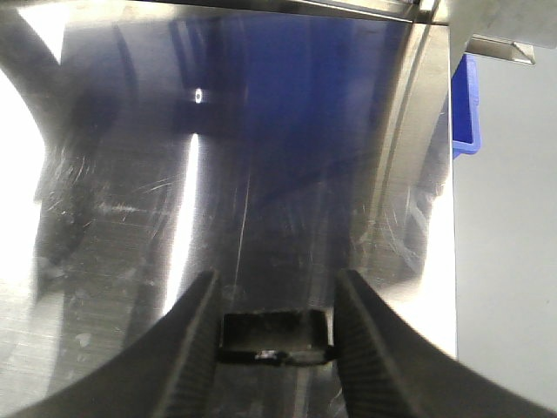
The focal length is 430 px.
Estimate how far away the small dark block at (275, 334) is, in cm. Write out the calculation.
Actual size ≈ 1.2 cm
Endpoints: (274, 312), (277, 365)
Apparent size = √((277 - 274)² + (365 - 312)²) = 53 px
Distance = focal length × actual size / apparent size = 430 × 1.2 / 53 = 9.7 cm
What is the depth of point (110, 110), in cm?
41.7
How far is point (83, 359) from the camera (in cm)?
31.6
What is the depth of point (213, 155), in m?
0.393
